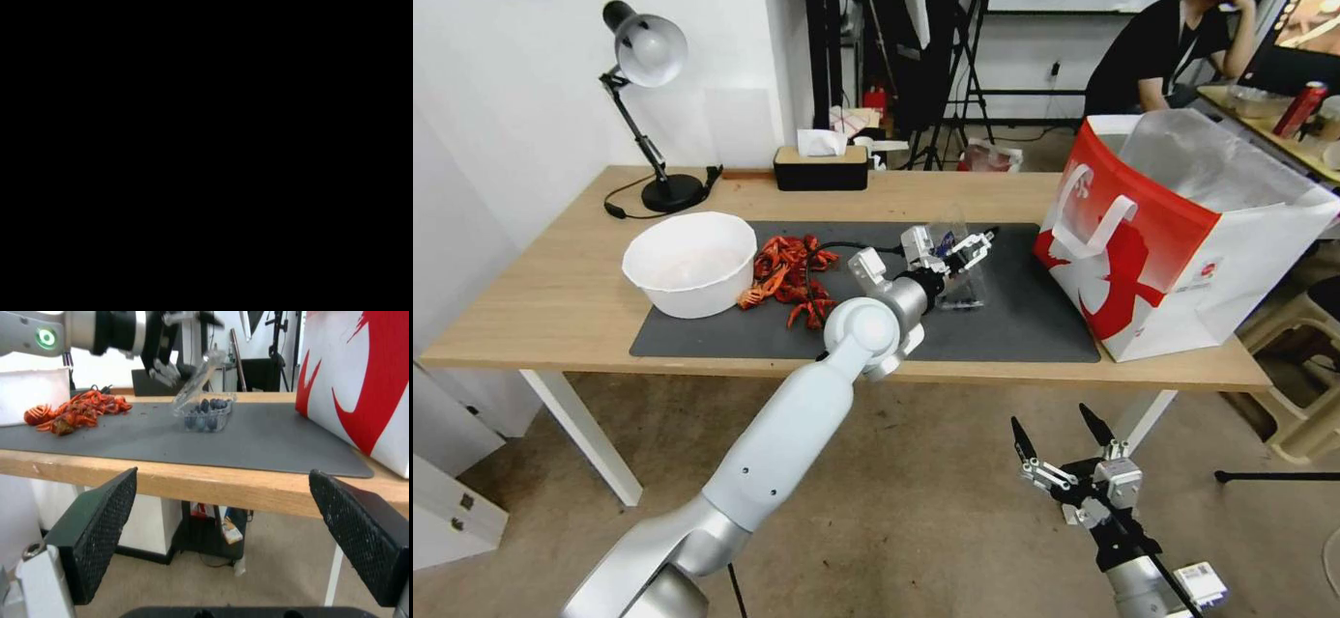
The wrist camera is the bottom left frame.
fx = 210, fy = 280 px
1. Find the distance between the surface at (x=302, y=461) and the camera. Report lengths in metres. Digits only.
0.243
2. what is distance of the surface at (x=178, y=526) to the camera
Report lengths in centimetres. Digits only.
136.1
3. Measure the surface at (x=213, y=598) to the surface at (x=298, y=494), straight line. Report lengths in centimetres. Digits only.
96.6
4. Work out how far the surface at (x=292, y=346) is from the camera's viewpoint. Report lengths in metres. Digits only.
2.270
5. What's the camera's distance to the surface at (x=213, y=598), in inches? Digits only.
40.6
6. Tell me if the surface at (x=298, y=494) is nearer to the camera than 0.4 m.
Yes
